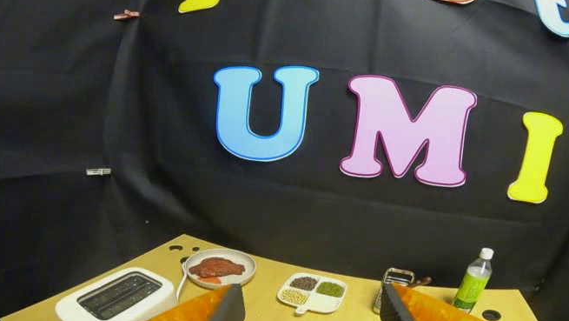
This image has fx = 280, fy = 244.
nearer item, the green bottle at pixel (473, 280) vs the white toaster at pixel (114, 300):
white toaster
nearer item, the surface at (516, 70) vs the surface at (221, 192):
surface at (516, 70)
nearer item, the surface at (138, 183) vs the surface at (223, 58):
surface at (223, 58)
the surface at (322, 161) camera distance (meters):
0.758
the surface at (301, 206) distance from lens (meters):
0.793
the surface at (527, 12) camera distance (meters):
0.496
